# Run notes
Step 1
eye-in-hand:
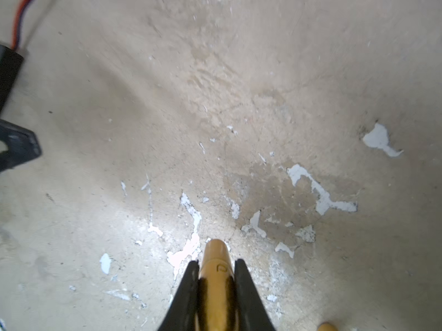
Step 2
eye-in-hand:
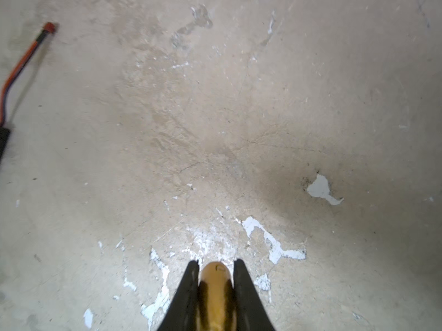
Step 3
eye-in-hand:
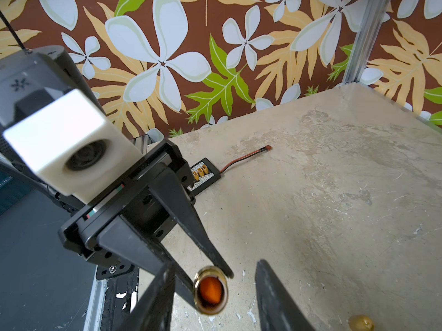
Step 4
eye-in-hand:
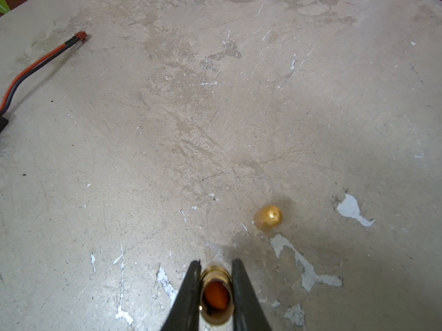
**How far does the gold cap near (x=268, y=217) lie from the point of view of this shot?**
14.0 cm.

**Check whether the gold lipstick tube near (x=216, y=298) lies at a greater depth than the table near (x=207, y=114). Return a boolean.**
False

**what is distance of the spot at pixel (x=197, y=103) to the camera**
22.2 cm.

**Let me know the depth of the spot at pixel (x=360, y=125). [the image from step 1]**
16.9 cm.

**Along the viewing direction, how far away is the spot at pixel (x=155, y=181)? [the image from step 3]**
13.5 cm.

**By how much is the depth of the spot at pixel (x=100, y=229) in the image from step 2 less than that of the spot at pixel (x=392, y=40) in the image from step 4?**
4.1 cm.

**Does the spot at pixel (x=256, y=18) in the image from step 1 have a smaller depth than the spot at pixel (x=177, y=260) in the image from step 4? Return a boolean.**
False

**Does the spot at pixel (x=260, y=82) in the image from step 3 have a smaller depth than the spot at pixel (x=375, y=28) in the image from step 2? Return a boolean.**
False

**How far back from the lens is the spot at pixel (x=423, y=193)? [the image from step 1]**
15.8 cm.

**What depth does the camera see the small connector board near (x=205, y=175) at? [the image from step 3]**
45.5 cm.

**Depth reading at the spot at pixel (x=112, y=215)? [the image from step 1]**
18.5 cm.

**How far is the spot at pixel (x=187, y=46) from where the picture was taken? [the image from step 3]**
47.4 cm.

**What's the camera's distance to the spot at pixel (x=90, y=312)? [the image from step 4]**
15.1 cm.

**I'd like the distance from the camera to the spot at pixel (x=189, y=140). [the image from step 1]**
18.5 cm.

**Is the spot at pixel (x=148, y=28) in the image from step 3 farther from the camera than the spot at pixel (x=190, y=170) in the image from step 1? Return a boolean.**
True

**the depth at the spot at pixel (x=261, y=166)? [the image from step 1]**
17.4 cm.

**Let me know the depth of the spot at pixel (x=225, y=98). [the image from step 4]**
22.3 cm.

